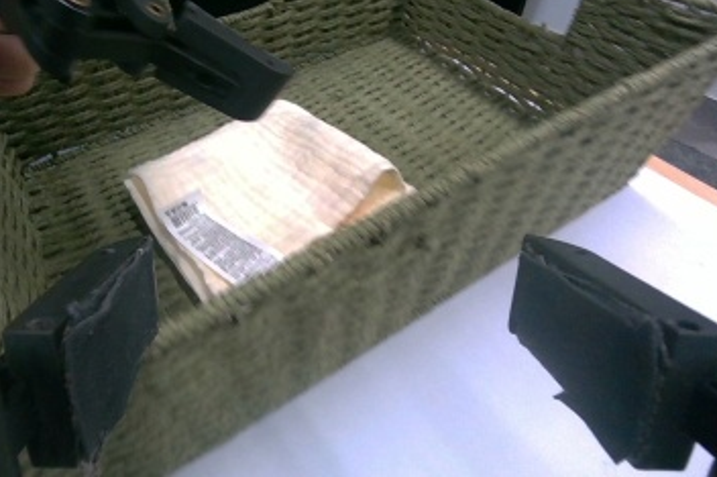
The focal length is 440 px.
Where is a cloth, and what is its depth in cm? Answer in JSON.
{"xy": [273, 176], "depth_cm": 29.4}
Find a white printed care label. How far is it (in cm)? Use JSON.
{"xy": [239, 257], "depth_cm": 24.6}
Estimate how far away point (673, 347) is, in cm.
6.1
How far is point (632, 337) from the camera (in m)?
0.065
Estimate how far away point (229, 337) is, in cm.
14.2
